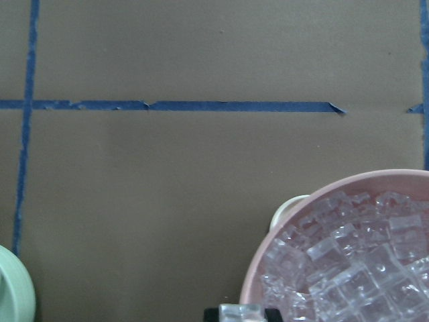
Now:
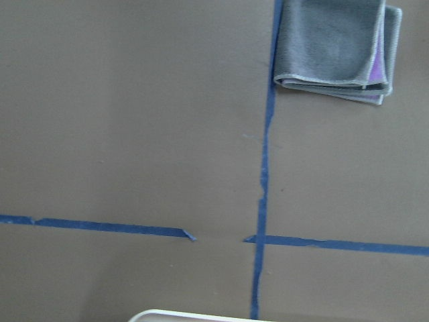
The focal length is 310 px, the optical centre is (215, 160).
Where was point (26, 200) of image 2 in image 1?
[136, 82]
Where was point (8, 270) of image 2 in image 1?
[119, 164]
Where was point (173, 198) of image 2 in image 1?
[313, 68]
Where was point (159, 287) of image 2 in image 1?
[305, 172]
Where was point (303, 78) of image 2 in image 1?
out of view
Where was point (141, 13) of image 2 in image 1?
out of view
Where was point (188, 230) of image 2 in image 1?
[335, 103]
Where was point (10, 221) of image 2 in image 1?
[119, 107]
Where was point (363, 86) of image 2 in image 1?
out of view
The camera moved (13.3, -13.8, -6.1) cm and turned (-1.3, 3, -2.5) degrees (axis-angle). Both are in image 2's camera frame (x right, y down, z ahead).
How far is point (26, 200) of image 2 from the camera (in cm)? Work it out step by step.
Same point in image 1: (136, 82)
Lens distortion: small
With the camera's turn undone = (136, 82) rotated by (1.3, -3, 2.5) degrees = (122, 69)
Parallax in y = 69 - 200 = -131 px
Pixels from centre = 69 - 160 = -91 px
Depth = (focal length · move down - pixels from centre · move ahead) / parallax = (310 · (-13.8) - (-91) · (-6.1)) / (-131) = (-4278 - 555.1) / (-131) = -4833.1 / (-131) = 36.9 cm
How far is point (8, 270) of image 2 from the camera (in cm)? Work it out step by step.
Same point in image 1: (119, 164)
Lens distortion: small
With the camera's turn undone = (119, 164) rotated by (1.3, -3, 2.5) degrees = (101, 152)
Parallax in y = 152 - 270 = -118 px
Pixels from centre = 152 - 160 = -8 px
Depth = (focal length · move down - pixels from centre · move ahead) / parallax = (310 · (-13.8) - (-8) · (-6.1)) / (-118) = (-4278 - 48.8) / (-118) = -4326.8 / (-118) = 36.7 cm
